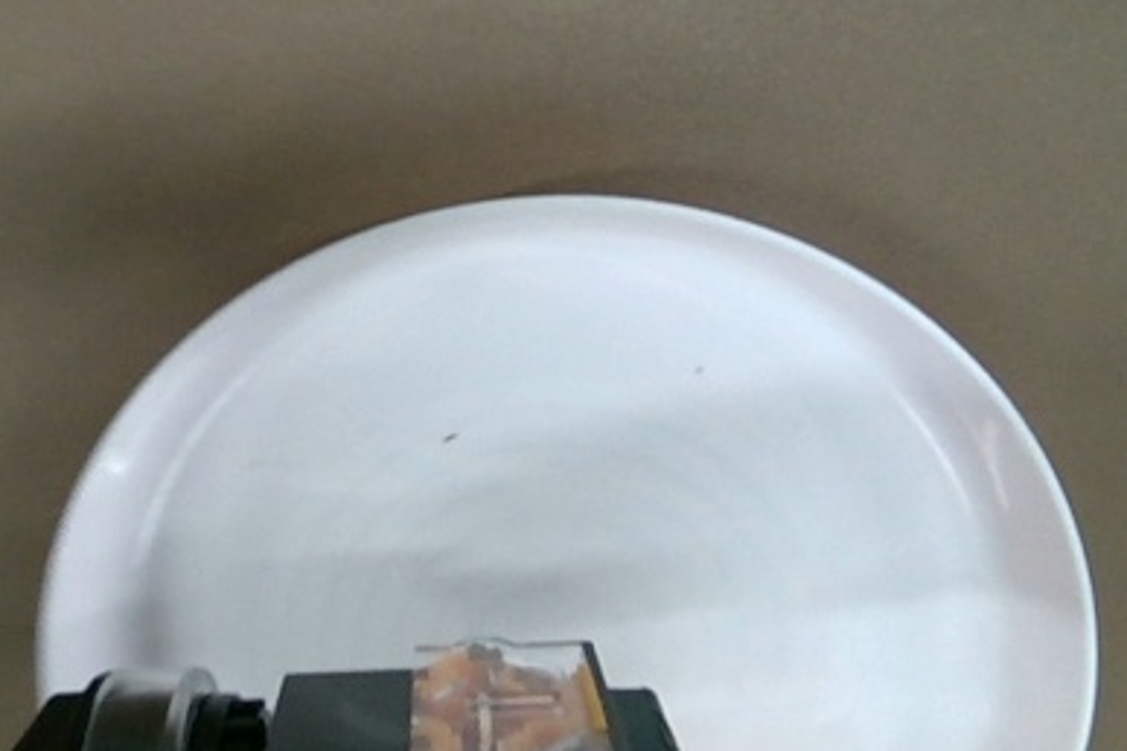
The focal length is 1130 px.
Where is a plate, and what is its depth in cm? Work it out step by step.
Location: (636, 426)
Opposite edges: (136, 393), (1092, 625)
Size in pixels = √((1092 − 136)² + (625 − 393)²) = 984 px
Real size ≈ 16.7 cm
Depth = focal length × real size / size in pixels = 1130 × 16.7 / 984 = 19.2 cm
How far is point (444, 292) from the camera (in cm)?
19.0
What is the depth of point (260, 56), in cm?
19.1
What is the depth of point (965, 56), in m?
0.185
